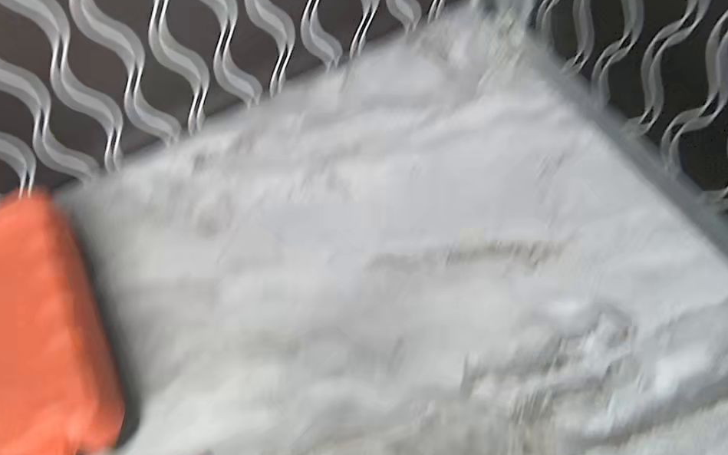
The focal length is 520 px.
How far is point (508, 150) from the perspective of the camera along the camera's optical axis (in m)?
0.412

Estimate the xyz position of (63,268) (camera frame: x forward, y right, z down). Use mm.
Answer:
(318, -197, 25)

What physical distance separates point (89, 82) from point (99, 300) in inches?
6.73

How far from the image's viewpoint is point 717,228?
1.184 ft

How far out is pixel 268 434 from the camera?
0.979 ft

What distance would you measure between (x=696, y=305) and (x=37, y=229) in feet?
1.390

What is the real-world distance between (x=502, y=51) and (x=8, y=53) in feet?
1.287

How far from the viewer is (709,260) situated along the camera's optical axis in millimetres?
345

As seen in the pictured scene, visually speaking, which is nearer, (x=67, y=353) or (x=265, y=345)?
(x=67, y=353)

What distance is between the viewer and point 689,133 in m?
0.386

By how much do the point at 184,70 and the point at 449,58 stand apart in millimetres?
228

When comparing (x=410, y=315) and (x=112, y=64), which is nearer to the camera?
(x=410, y=315)

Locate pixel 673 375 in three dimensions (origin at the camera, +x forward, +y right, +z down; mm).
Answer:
(303, 174, 81)

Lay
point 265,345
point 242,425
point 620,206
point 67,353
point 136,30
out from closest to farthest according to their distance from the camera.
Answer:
1. point 67,353
2. point 242,425
3. point 265,345
4. point 620,206
5. point 136,30

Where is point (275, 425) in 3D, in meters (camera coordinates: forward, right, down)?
(0.301, -0.056, 0.115)

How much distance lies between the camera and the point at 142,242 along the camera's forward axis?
394mm

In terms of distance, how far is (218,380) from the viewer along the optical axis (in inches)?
12.66

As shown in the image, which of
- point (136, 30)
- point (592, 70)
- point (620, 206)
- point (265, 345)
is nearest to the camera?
point (265, 345)

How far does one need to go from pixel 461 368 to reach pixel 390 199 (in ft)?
0.444

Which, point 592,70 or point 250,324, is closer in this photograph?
point 250,324

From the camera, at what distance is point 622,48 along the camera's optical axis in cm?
42.8

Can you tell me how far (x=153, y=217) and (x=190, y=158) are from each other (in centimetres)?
6.1

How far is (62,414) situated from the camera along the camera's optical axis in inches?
10.06
